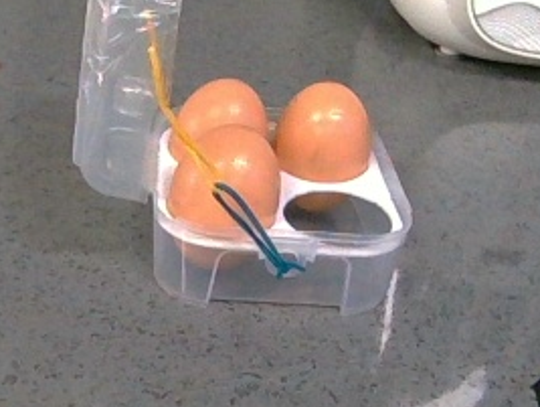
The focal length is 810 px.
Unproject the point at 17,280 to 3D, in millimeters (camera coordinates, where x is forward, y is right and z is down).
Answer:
(313, -101, 31)

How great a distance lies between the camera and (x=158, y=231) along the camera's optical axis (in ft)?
1.02

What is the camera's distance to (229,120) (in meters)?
0.34

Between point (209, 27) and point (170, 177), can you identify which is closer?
point (170, 177)

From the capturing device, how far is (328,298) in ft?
1.06

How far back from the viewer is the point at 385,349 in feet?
1.03

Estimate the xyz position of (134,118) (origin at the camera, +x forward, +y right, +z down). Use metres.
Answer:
(0.277, -0.047, -0.030)

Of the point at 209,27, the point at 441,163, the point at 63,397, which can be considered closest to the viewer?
the point at 63,397

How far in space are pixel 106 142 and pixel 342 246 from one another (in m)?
0.10

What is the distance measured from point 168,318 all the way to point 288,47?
299 mm

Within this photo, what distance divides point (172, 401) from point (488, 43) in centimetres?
35.6

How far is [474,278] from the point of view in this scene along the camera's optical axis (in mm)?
362

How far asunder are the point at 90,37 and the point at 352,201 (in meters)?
0.13

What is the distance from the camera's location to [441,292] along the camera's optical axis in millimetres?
350

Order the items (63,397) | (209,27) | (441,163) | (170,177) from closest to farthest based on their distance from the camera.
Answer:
(63,397), (170,177), (441,163), (209,27)

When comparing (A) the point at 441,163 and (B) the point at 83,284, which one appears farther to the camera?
(A) the point at 441,163

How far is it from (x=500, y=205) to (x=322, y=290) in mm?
136

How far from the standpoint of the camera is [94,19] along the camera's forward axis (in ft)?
0.86

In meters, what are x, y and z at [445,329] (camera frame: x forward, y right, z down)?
(0.329, 0.067, 0.049)

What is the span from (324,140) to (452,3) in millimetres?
238

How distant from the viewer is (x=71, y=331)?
0.966ft

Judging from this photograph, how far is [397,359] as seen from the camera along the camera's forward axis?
0.31 m

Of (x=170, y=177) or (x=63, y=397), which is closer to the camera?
(x=63, y=397)
